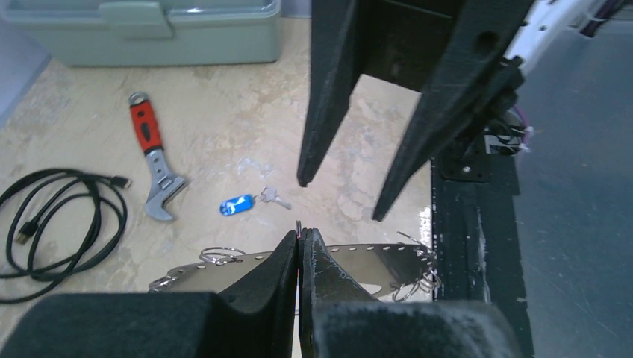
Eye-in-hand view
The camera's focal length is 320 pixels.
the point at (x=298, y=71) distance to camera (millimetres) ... 579
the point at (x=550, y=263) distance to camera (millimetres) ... 413
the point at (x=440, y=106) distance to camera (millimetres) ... 121
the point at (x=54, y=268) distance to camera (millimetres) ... 420
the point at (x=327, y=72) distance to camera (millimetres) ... 131
